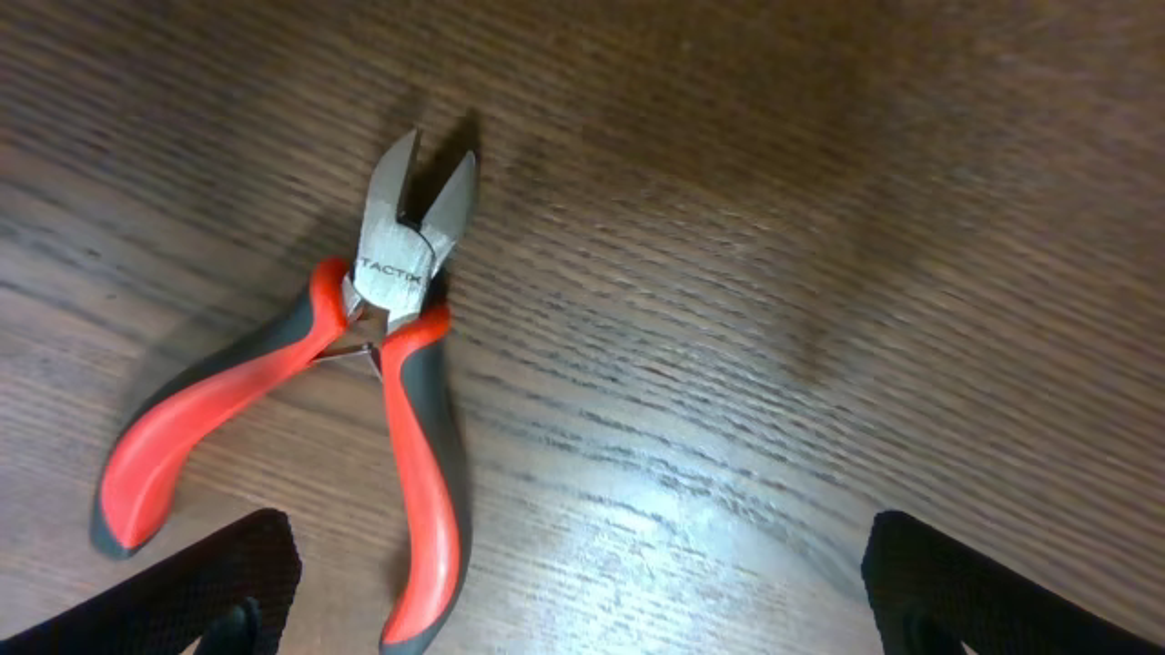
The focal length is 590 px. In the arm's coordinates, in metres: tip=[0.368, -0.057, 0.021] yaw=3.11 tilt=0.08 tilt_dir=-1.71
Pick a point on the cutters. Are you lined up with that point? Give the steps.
Cutters: at (388, 355)
Going straight down, the gripper lands at: (575, 447)
Gap right in the picture ≈ -0.033 m
Gap up in the picture ≈ 0.026 m
Picture right, in the arm's axes = (cos(yaw), sin(yaw)) = (cos(3.11), sin(3.11)) = (-1.000, 0.032)
Picture up, in the arm's axes = (-sin(yaw), cos(yaw)) = (-0.032, -1.000)
Move = gap right × picture right + gap up × picture up = -0.033 × (-1.000, 0.032) + 0.026 × (-0.032, -1.000) = (0.032, -0.027) m
Goal = tip + move = (0.368, -0.057) + (0.032, -0.027) = (0.400, -0.084) m
Length of the move = √(0.032² + (-0.027)²) = 0.042 m
Lined up (within 0.02 m)? 0.042 ≥ 0.02, so no
